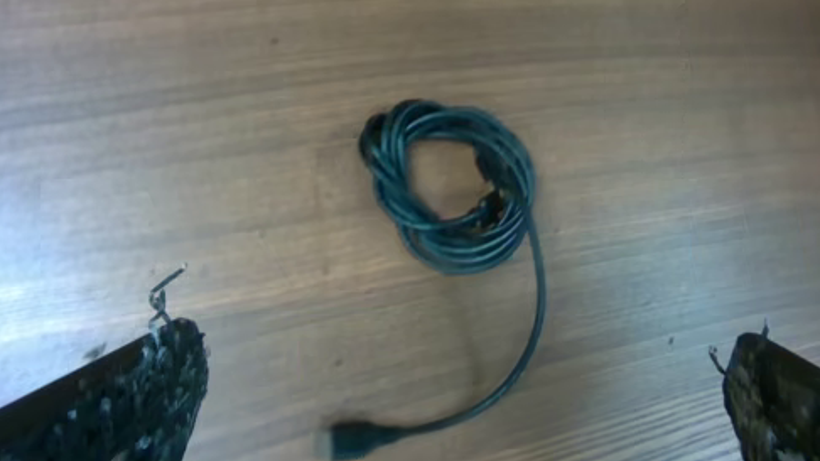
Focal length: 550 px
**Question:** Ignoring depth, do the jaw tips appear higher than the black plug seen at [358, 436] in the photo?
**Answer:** Yes.

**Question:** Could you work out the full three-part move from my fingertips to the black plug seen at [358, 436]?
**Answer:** 0.073 meters to the left, 0.239 meters down, 0.164 meters forward.

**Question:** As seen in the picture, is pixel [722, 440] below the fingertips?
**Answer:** Yes.

